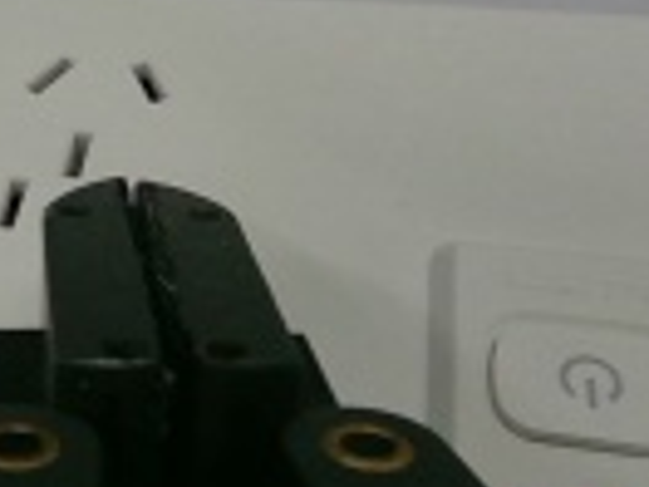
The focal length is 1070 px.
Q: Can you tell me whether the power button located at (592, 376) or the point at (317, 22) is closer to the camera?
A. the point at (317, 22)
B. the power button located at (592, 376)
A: B
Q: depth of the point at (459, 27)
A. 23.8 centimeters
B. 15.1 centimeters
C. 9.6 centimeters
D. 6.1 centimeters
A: B
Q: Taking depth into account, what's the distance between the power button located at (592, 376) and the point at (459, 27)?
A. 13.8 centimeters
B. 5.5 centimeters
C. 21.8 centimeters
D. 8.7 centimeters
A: B
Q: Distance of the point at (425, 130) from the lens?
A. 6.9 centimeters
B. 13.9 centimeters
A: B
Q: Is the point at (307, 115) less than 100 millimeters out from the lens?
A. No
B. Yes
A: A
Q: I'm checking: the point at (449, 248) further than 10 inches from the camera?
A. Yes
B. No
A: B
